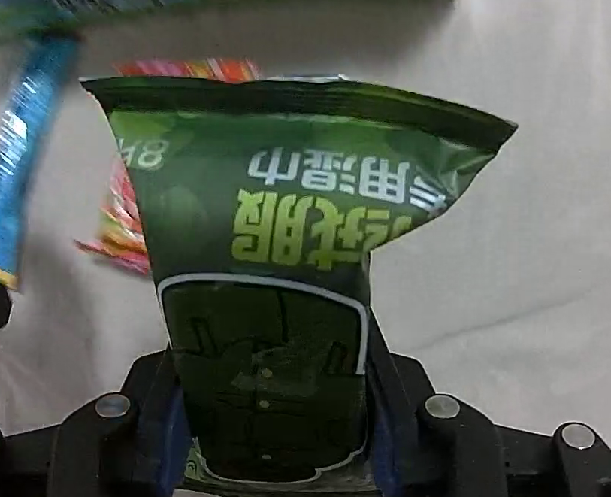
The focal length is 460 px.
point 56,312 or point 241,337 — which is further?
point 56,312

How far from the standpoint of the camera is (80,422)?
7.0 cm

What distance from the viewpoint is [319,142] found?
2.85 inches

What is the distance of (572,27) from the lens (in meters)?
0.22

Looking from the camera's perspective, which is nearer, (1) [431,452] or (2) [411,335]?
(1) [431,452]

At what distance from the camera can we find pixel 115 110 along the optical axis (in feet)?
0.24

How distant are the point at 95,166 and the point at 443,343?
0.762 ft

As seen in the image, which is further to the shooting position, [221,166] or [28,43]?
[28,43]

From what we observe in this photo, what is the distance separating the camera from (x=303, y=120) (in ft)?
0.24

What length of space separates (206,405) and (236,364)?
1.4cm

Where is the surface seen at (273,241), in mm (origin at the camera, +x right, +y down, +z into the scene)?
(-5, -1, 72)

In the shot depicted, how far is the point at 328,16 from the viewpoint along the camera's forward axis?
0.786 feet

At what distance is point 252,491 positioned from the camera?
0.10 m

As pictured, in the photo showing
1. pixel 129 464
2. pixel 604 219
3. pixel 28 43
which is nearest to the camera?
pixel 129 464

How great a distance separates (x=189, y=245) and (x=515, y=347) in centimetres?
22.0

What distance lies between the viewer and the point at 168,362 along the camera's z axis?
9.2cm

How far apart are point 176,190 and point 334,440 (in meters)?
0.06

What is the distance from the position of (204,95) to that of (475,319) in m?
0.21

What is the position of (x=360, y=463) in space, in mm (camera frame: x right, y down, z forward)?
(12, 47, 93)

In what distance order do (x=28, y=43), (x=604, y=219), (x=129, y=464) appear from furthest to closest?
(x=28, y=43), (x=604, y=219), (x=129, y=464)

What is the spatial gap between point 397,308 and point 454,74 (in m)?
0.13

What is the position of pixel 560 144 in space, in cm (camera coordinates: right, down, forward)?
(14.2, -5.3, 22.5)

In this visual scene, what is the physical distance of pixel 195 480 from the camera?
10.1cm
